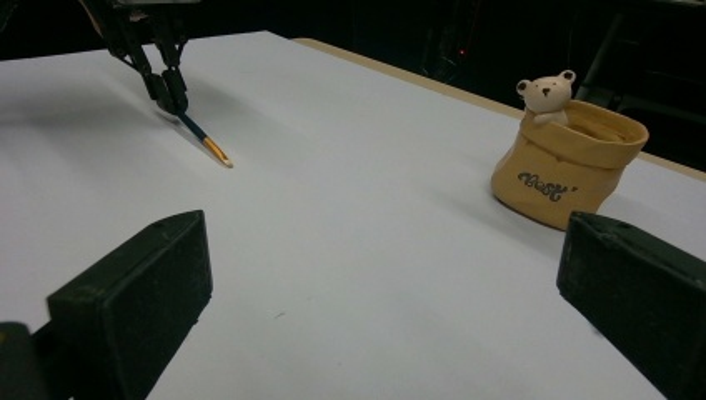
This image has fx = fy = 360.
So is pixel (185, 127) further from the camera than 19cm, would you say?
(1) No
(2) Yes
2
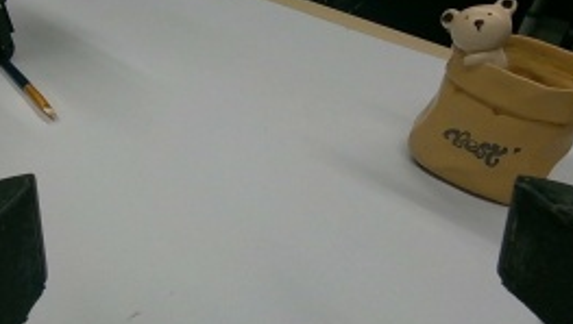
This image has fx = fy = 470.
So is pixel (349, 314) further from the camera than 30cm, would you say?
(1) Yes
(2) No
2
